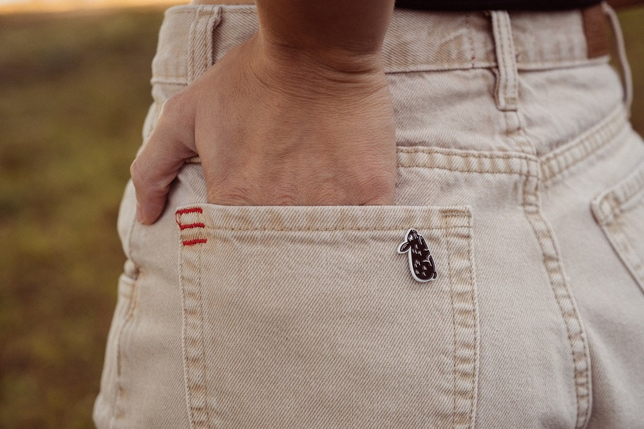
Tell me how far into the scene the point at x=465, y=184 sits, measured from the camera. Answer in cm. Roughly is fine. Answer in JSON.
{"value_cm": 40}
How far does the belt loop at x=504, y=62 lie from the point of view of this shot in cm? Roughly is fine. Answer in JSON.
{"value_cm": 42}
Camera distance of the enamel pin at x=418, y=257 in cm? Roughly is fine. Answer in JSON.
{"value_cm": 38}
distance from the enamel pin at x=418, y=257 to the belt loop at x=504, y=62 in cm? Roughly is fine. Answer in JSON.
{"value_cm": 12}
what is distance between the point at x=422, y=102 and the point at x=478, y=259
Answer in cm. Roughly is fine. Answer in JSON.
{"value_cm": 8}
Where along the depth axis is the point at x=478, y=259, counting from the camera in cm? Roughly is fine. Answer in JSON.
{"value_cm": 39}
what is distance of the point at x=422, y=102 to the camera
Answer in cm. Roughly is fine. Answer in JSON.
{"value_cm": 41}
